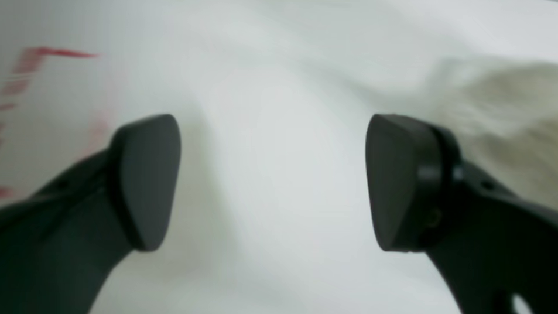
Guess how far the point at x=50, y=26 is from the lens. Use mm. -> I'd say 335 millimeters.
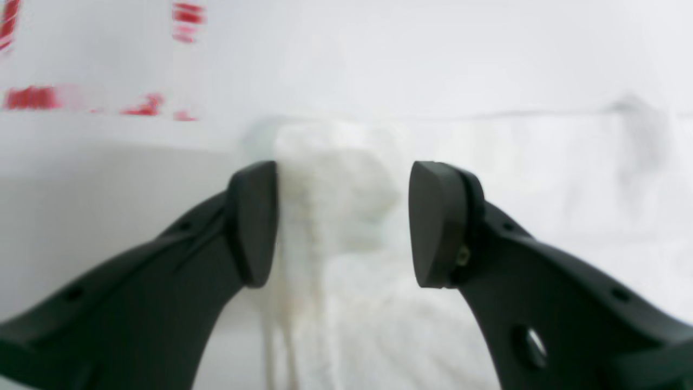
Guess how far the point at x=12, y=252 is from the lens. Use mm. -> I'd say 113 millimeters.
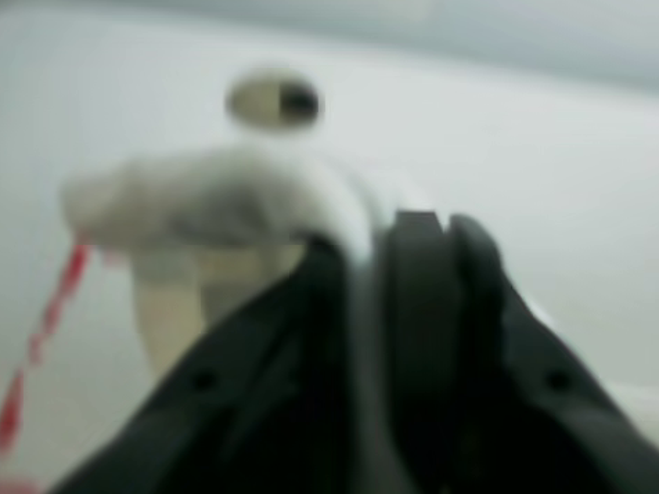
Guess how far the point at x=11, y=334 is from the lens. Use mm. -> I'd say 402 millimeters.
